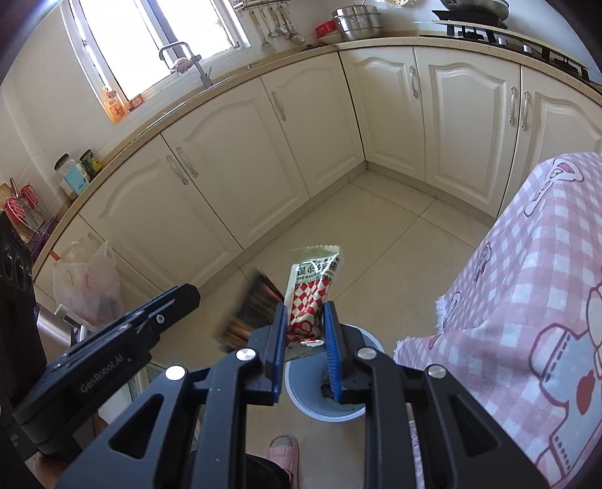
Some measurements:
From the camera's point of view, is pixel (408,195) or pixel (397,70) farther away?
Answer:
pixel (408,195)
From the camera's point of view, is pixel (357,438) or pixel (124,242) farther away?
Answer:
pixel (124,242)
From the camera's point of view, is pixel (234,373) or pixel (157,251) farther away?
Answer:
pixel (157,251)
